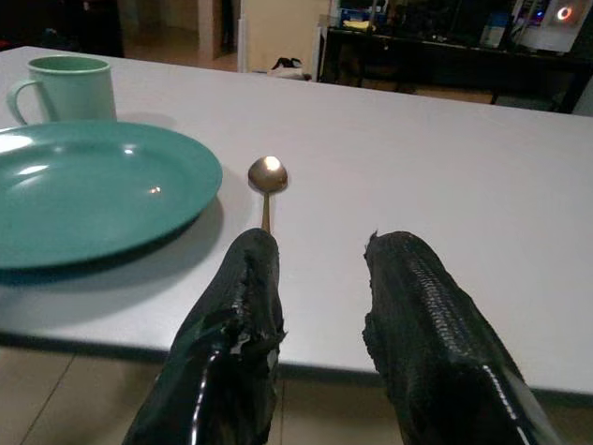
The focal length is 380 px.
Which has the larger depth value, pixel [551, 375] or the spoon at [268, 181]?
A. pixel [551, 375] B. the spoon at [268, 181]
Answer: B.
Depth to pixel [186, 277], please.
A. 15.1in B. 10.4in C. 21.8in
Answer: B.
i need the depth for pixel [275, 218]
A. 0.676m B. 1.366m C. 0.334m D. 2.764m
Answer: C.
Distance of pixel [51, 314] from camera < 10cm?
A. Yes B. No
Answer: B.
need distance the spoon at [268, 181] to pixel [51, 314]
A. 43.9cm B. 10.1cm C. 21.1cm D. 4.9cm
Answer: C.
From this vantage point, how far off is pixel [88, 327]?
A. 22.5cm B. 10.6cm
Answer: A.
